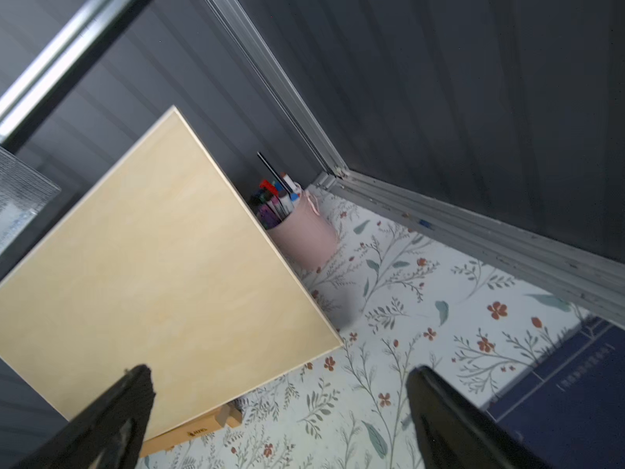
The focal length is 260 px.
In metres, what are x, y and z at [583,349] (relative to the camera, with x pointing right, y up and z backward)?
(0.221, -0.088, -0.244)

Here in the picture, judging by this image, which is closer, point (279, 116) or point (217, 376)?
point (217, 376)

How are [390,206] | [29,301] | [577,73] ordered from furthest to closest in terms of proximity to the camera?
[390,206] → [29,301] → [577,73]

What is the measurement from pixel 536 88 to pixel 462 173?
13.4 centimetres

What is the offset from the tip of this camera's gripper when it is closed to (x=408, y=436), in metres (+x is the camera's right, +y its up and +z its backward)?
(0.104, -0.138, -0.181)

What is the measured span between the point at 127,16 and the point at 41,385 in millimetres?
536

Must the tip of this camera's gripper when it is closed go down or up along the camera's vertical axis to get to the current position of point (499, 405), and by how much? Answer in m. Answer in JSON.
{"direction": "down", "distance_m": 0.089}

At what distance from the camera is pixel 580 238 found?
296 millimetres

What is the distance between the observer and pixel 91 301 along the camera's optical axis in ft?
0.994

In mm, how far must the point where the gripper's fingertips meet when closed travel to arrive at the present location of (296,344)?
232

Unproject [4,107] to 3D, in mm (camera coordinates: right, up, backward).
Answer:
(-442, 171, -326)

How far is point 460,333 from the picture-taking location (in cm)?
30.2

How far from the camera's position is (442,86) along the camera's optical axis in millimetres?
269

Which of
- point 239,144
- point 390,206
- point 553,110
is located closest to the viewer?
point 553,110

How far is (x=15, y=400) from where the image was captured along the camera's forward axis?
46.9cm

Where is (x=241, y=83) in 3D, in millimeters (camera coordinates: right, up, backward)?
(-137, 270, -485)

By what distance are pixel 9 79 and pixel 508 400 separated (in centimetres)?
69.4

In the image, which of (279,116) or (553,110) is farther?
(279,116)

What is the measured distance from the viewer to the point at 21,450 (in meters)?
0.505

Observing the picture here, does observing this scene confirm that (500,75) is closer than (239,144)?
Yes

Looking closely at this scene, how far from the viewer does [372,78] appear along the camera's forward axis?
1.058ft

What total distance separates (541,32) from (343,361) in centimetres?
34.4

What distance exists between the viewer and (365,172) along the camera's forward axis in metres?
0.530

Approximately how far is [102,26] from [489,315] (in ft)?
2.000

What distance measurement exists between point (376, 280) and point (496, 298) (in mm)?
137

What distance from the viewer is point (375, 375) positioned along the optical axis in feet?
1.063

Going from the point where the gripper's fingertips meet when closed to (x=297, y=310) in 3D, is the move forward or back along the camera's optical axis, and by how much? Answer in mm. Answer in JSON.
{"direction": "forward", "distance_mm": 205}
